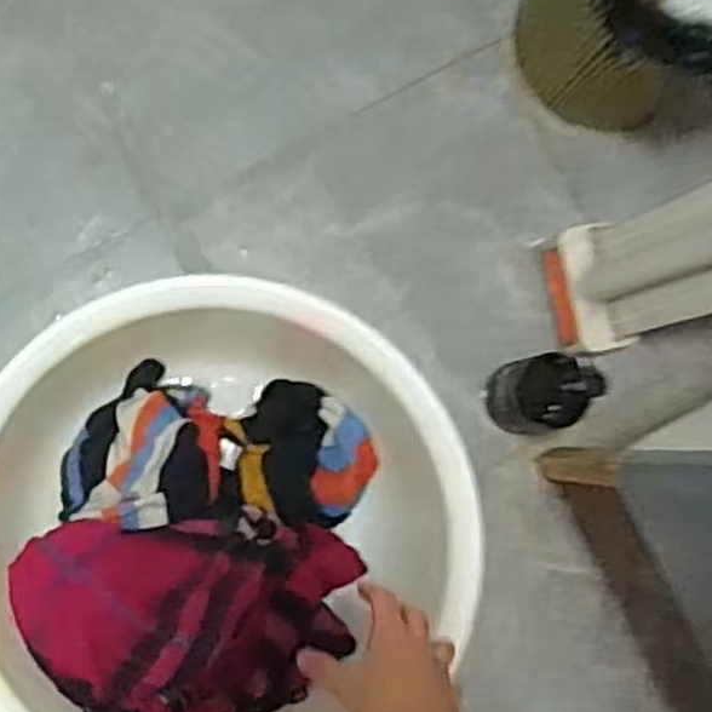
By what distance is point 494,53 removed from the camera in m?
1.023

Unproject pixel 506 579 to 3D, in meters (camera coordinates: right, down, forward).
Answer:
(0.152, 0.232, 0.973)

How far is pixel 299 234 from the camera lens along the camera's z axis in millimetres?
985

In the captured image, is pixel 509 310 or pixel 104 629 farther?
pixel 509 310

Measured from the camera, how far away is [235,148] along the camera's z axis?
979mm

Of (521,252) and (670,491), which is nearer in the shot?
(670,491)

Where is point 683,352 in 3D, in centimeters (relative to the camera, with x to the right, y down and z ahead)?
(32.8, 0.2, 101.9)

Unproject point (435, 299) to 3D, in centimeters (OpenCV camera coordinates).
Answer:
(7.8, -5.5, 99.7)

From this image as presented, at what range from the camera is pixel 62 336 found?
76.3 centimetres

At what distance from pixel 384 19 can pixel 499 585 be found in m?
0.595

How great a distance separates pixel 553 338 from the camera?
99.4 centimetres

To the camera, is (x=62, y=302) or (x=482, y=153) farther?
(x=482, y=153)

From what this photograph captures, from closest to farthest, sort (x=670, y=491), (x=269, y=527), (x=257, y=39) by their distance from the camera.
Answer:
(x=670, y=491) < (x=269, y=527) < (x=257, y=39)

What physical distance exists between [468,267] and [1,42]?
52.8 cm

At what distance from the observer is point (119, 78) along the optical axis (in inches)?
37.37

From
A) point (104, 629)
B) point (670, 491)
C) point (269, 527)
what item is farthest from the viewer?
point (269, 527)

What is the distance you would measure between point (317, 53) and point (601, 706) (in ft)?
2.405

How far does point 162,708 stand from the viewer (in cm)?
80.3

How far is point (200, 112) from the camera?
96.9 cm

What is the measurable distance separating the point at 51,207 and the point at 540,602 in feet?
2.099

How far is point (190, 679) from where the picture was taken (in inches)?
32.19

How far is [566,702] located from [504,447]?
272 mm

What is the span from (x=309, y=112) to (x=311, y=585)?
0.486 m
